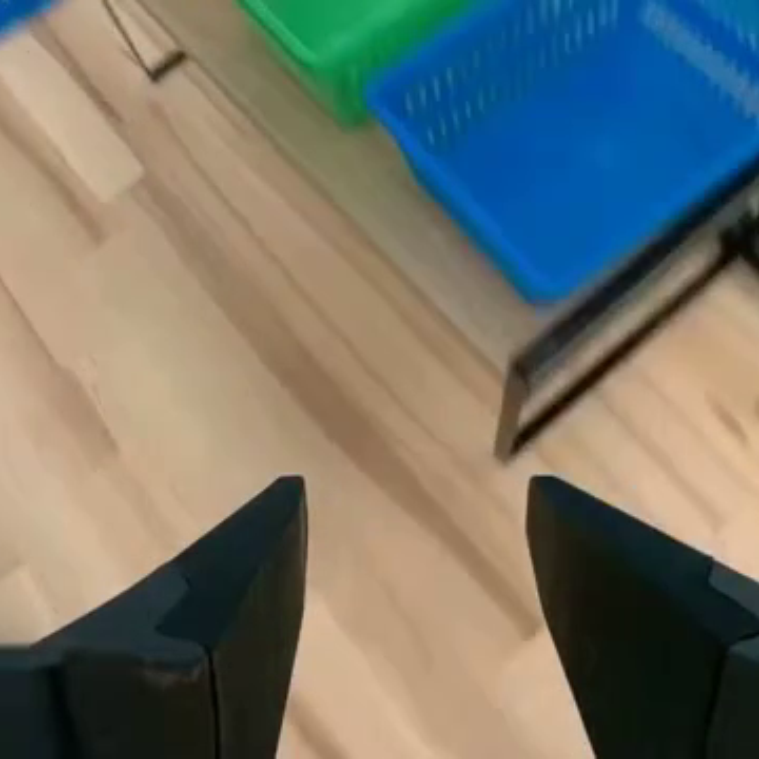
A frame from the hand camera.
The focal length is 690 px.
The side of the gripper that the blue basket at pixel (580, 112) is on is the right.
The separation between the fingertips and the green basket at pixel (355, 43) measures twenty-two centimetres.
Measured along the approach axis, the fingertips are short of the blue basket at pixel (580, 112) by twenty-three centimetres.
